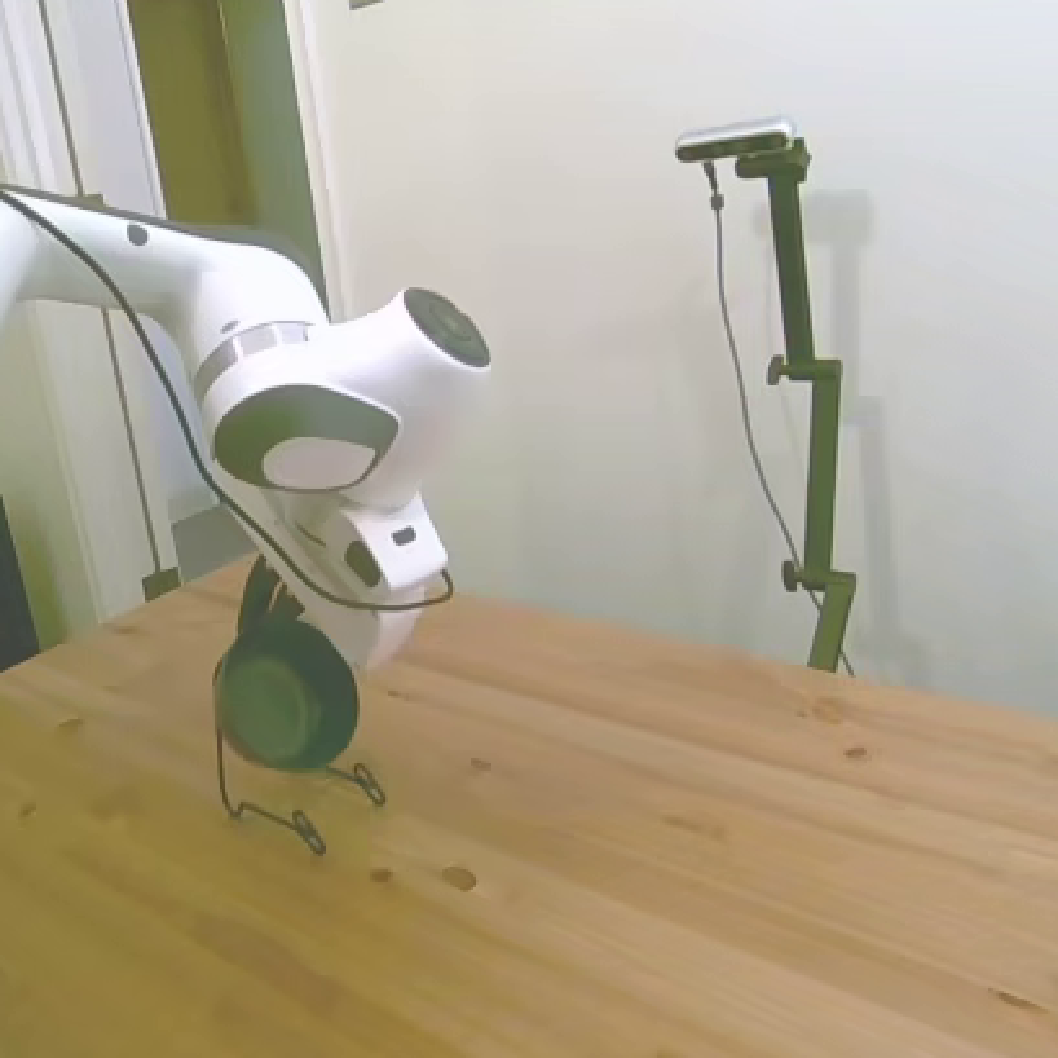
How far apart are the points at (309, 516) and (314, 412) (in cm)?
13.4
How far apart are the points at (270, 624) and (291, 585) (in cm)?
4.7
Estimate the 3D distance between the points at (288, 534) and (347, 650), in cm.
9.4
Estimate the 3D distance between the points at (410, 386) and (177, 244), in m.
0.165
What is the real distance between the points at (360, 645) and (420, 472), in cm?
14.0
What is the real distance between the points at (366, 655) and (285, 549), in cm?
9.9
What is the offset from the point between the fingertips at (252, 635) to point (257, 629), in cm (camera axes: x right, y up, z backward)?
0.8, 0.9, 2.4
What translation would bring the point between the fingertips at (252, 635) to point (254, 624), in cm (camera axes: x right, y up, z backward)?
0.6, 1.3, 2.4
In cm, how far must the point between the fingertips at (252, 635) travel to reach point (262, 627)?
3.4
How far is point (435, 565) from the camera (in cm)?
70.3
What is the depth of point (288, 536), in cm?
74.6
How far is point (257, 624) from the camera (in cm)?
80.4
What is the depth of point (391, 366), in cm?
59.7
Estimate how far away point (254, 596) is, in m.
0.799
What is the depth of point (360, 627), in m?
0.716
